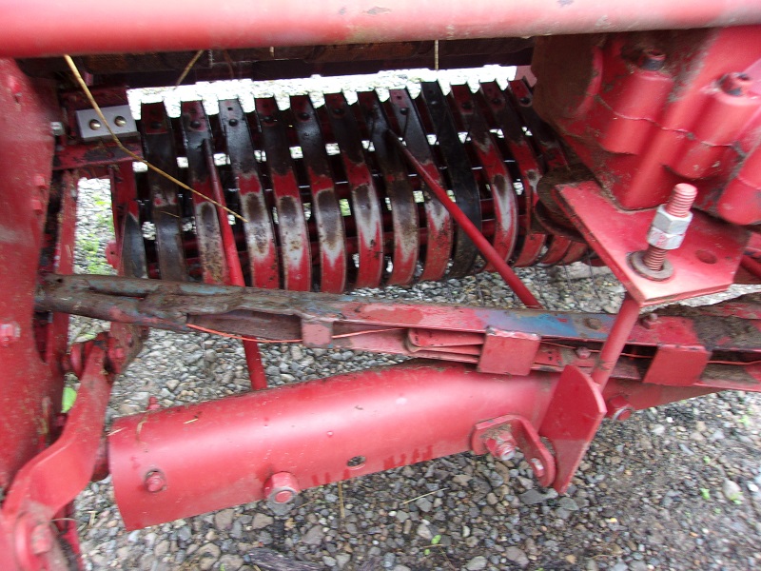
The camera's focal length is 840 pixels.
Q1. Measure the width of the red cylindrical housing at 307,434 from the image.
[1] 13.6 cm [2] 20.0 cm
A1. [1]

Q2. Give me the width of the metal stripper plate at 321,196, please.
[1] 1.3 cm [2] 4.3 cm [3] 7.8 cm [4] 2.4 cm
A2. [2]

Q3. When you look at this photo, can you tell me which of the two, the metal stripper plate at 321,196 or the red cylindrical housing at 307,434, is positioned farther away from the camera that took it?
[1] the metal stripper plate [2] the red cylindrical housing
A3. [1]

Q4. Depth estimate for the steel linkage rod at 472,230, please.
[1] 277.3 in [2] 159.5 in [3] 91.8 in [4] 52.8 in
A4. [4]

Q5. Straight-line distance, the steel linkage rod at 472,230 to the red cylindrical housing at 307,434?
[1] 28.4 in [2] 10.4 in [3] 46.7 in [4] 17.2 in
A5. [4]

